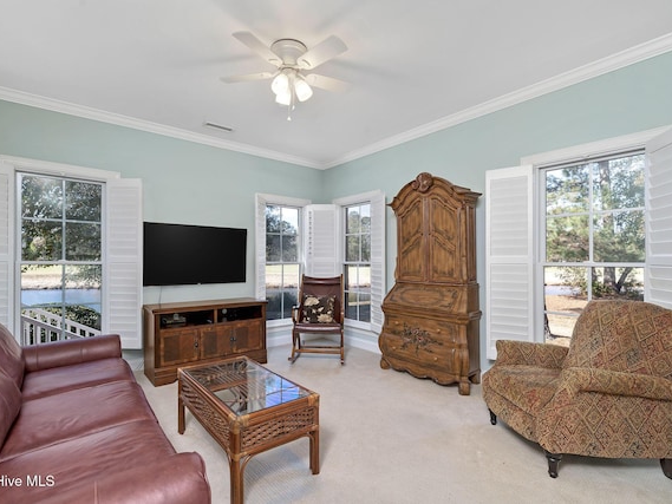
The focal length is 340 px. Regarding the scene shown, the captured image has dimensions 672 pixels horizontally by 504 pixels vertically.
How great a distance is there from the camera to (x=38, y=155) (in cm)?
316

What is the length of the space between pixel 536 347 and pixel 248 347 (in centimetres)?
284

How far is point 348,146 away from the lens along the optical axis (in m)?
4.65

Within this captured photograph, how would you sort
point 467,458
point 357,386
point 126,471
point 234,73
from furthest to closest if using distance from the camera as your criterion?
point 357,386 → point 234,73 → point 467,458 → point 126,471

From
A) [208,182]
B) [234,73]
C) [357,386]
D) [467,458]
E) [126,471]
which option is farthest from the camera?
[208,182]

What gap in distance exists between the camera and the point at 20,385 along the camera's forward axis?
1.99m

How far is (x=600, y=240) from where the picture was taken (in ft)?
9.51

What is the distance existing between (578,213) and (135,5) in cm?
361

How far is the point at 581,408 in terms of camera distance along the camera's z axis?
6.36ft

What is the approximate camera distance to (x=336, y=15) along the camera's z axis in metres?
2.12

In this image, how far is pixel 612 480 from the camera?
1.96 metres

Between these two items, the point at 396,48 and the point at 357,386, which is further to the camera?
the point at 357,386

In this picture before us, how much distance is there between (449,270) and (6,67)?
415cm

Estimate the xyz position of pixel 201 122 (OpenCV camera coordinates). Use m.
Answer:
(-1.50, -1.44, 3.75)

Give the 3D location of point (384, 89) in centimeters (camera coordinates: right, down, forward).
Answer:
(42, -145, 307)

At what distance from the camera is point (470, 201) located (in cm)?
342

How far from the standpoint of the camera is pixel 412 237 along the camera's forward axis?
378cm

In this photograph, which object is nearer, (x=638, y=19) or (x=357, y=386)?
(x=638, y=19)

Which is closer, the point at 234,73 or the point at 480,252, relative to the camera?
the point at 234,73

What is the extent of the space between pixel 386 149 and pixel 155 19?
2.94 metres

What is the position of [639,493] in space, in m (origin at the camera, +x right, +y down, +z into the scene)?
(1.58, 1.27, 1.85)

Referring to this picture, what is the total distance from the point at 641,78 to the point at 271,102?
2.95m

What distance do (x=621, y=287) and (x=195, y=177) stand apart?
4.37m
